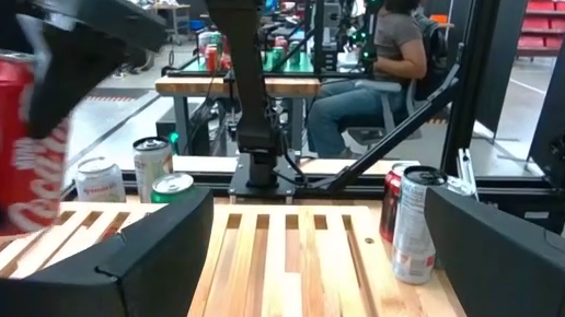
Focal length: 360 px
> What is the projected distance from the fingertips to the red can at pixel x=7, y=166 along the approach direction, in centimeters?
11 cm or so.
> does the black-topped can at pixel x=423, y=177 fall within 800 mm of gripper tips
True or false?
true
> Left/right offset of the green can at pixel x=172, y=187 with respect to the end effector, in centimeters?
Probably 17 cm left.
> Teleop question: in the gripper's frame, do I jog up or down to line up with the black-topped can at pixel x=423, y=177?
Go down.
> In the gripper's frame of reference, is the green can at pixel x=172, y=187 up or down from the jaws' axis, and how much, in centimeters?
Go 17 cm down.
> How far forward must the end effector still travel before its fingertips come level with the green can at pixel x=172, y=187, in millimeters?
338 mm or so.
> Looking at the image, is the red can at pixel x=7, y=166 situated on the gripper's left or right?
Left, judging by the image.
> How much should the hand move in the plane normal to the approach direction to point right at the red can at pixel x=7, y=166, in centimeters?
It's 19 cm left and 3 cm down.
